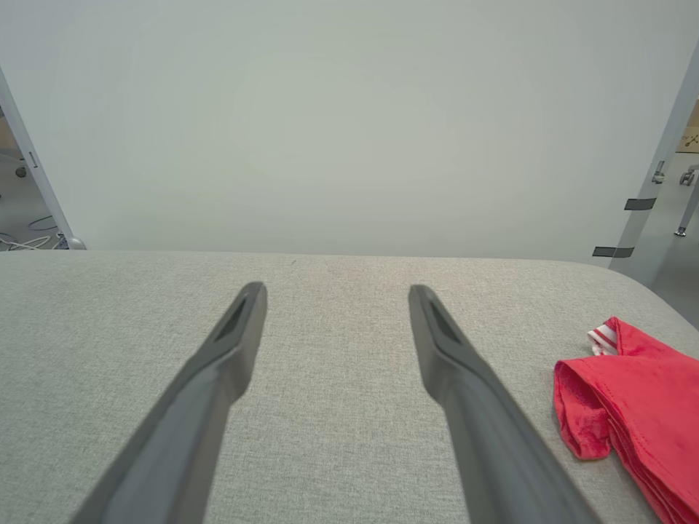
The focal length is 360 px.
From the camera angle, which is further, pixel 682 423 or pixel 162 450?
pixel 682 423

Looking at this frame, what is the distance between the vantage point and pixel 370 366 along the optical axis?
32.1 centimetres

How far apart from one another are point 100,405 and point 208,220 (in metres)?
0.53

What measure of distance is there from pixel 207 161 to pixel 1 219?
1.76 meters

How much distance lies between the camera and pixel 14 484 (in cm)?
22.6

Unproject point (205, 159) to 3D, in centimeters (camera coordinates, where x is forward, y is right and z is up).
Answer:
(68.2, -28.2, 20.1)

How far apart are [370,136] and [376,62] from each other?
0.373ft

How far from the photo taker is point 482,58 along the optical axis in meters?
0.54

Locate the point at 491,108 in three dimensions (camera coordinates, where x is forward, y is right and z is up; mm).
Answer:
(571, 221, 241)

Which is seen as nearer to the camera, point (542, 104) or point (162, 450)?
point (162, 450)

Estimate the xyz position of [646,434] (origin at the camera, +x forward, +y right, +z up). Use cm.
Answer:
(24.6, 19.9, -11.6)

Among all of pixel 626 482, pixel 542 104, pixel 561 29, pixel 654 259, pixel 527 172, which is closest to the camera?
pixel 626 482

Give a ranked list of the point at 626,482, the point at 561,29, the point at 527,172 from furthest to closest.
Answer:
the point at 527,172
the point at 561,29
the point at 626,482

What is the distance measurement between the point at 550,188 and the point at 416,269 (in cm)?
32.1

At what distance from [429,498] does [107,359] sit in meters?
0.30

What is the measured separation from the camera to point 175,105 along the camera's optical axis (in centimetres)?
63.1

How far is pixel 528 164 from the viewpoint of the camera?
612 millimetres

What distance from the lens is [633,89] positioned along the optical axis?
1.743 feet

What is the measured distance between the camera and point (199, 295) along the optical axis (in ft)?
1.36

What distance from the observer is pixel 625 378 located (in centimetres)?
28.1

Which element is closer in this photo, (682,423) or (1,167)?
(682,423)

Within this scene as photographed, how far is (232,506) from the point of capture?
223 millimetres

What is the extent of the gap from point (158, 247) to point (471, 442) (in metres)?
0.90
